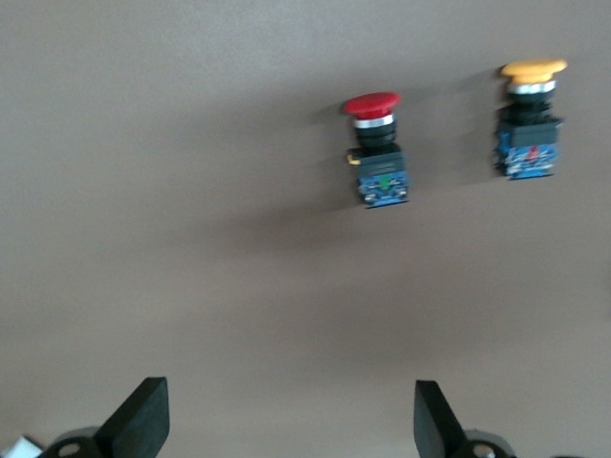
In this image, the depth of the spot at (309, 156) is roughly 332 mm.
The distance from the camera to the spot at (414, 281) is 373 mm.
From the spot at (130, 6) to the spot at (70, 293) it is 242 mm.
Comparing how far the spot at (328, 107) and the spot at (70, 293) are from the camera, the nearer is the spot at (328, 107).
